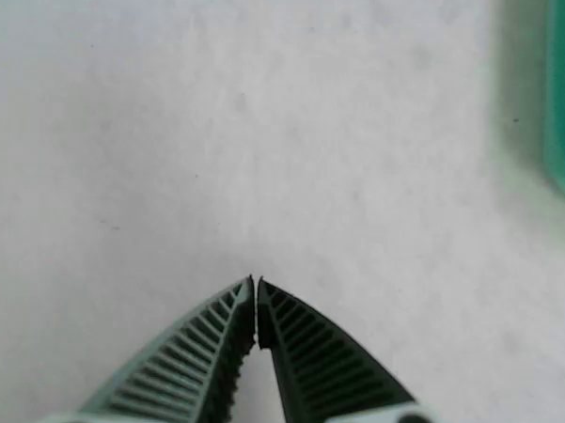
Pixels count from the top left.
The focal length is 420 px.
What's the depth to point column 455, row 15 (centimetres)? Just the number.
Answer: 17.1
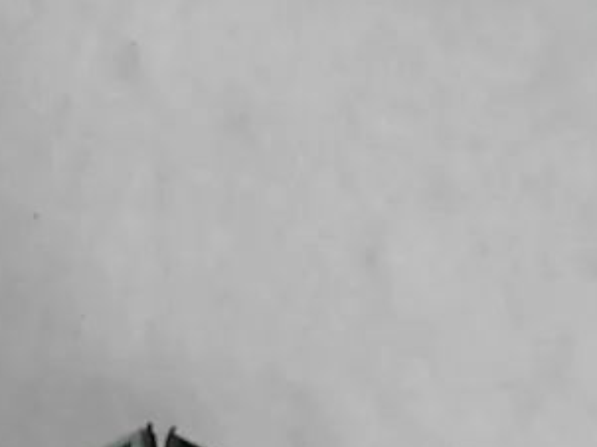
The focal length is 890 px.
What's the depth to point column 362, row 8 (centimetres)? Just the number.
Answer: 18.0
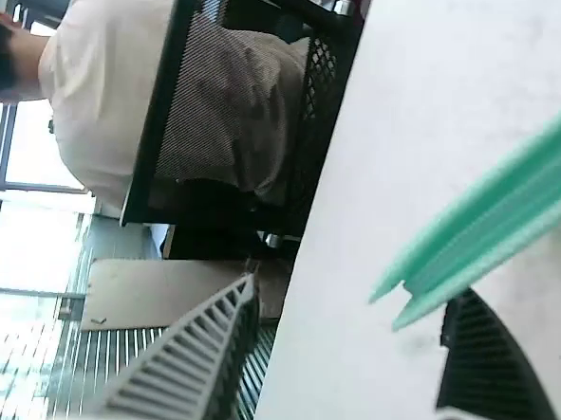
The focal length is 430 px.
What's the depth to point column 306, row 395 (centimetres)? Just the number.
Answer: 50.2
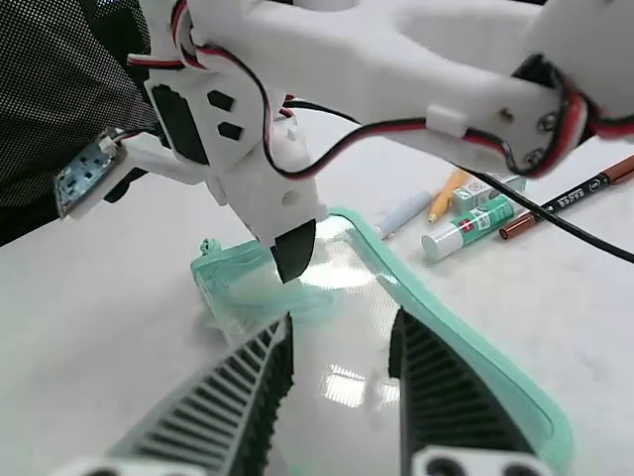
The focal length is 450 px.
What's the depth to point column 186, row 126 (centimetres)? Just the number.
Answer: 20.6
